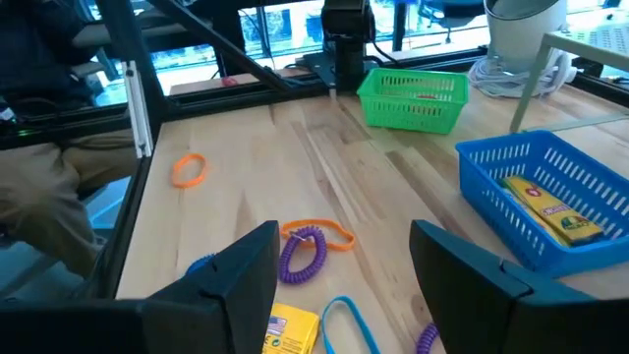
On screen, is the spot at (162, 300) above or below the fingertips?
below

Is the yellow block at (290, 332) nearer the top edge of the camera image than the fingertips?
no

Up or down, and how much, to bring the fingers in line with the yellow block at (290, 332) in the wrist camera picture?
down: 13.3cm

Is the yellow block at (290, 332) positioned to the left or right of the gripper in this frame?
left

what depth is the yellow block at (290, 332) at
23.2cm

